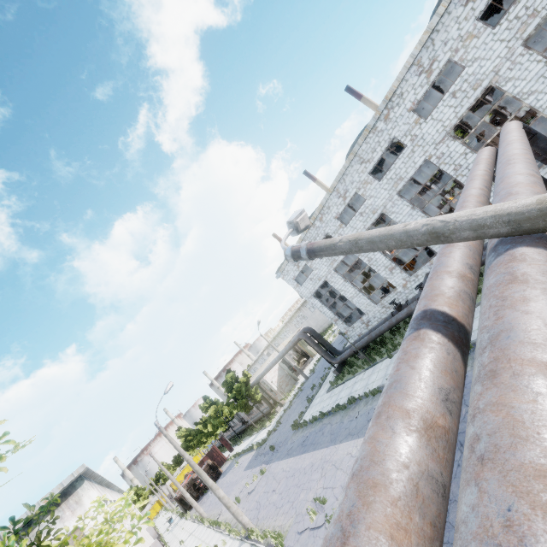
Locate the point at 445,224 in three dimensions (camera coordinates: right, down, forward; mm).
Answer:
(1712, -489, 2719)

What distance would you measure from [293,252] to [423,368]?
90.3 inches

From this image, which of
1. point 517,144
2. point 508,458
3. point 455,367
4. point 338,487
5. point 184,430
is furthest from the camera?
point 184,430

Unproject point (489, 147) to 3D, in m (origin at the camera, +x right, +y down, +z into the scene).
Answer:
(7.83, -4.57, 9.92)

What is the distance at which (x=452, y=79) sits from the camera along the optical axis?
28.5m

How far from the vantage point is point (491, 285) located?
215 cm

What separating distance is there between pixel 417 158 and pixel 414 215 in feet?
12.8

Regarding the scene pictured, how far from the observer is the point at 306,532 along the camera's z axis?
12.1m

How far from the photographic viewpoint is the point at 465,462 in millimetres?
1248

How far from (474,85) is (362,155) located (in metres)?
6.87

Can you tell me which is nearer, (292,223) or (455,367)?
(455,367)

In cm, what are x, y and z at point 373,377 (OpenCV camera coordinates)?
(680, 703, 1852)

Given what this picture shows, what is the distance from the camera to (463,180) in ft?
56.3

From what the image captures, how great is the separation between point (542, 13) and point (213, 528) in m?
39.6

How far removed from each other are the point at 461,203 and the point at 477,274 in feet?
9.22

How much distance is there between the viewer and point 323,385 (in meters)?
28.3

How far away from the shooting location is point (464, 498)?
110cm

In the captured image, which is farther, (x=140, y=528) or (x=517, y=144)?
(x=517, y=144)

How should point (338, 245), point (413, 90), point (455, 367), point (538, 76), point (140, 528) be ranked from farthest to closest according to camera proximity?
point (413, 90)
point (538, 76)
point (140, 528)
point (338, 245)
point (455, 367)

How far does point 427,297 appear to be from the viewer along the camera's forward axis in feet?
10.6

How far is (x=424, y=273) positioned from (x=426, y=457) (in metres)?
22.4

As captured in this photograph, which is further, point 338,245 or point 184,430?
point 184,430

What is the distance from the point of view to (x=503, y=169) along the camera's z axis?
468 centimetres
